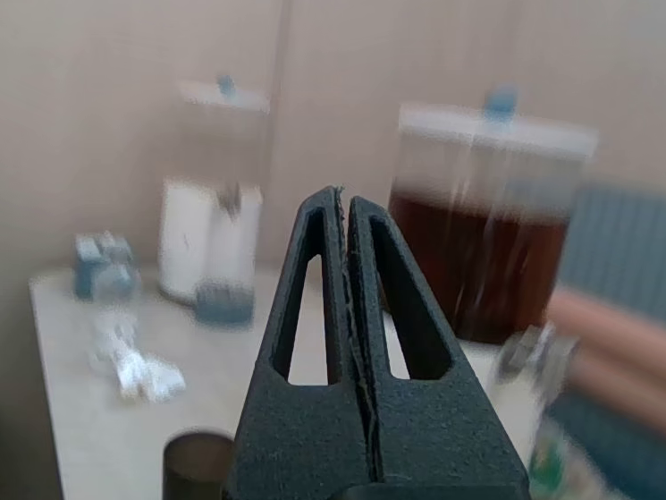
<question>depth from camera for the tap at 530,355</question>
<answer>Maybe 0.54 m.</answer>
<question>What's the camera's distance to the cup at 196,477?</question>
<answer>0.53 m or so.</answer>
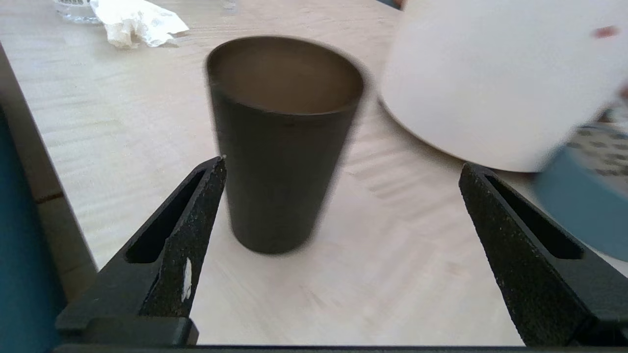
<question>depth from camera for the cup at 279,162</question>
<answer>Maybe 0.15 m.</answer>
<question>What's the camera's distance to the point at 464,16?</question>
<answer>0.25 m or so.</answer>
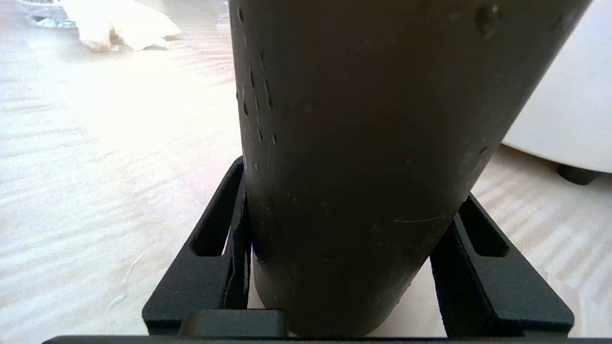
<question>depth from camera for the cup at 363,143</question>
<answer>Maybe 0.05 m.</answer>
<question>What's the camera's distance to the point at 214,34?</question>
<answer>0.36 m or so.</answer>
